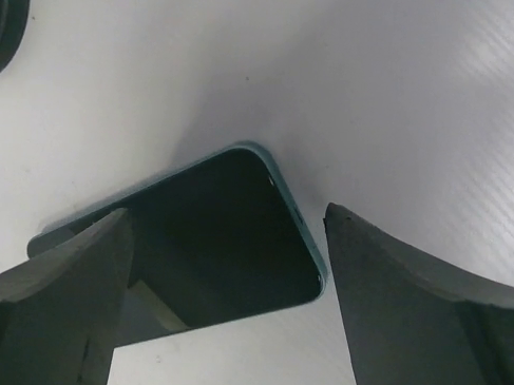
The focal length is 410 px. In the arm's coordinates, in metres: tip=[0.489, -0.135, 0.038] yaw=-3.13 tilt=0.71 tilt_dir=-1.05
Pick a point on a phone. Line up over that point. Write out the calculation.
Phone: pixel (226, 252)
Where the gripper would land: (246, 199)
Error right in the picture: about -0.009 m
Error up in the picture: about -0.025 m
Picture right, in the arm's axes = (cos(yaw), sin(yaw)) = (cos(-3.13), sin(-3.13)) = (-1.000, -0.012)
Picture up, in the arm's axes = (-sin(yaw), cos(yaw)) = (0.012, -1.000)
Move = error right * picture right + error up * picture up = -0.009 * (-1.000, -0.012) + (-0.025) * (0.012, -1.000) = (0.009, 0.025) m
Target = tip + move = (0.489, -0.135) + (0.009, 0.025) = (0.498, -0.110) m
Length of the move = sqrt(0.009^2 + 0.025^2) = 0.027 m
Lined up to begin with (within 0.02 m)? 0.027 >= 0.02, so no
